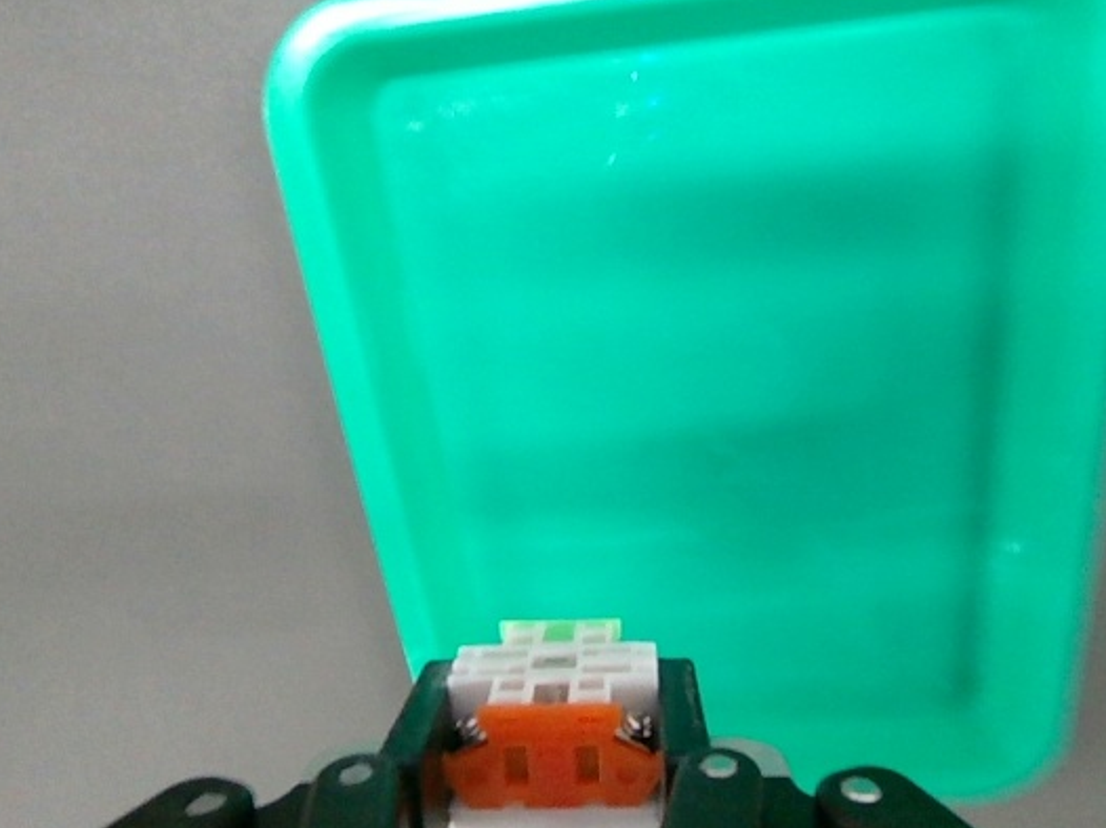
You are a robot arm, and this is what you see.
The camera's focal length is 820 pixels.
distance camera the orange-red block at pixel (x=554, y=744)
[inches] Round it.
5 in
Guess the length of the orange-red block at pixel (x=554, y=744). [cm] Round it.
3 cm
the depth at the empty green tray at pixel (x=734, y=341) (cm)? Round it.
30 cm
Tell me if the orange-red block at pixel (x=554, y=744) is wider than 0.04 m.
no
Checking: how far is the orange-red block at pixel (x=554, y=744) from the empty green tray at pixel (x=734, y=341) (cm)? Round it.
20 cm
